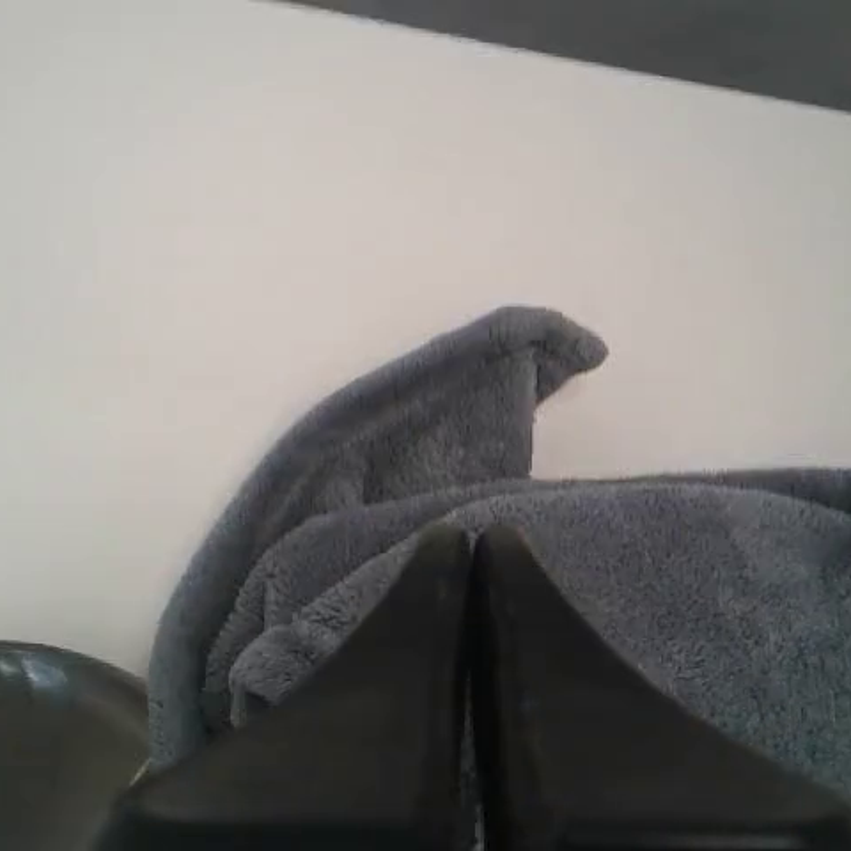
1. Relative to the gripper, how far over to the left or right is the towel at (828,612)? Reply in plain English.
10 centimeters to the right or so.
2. Ignoring left-right and up-down, how far ahead of the fingers along the gripper's pointing direction is the towel? Reply in plain English.
The towel is 11 centimeters ahead.
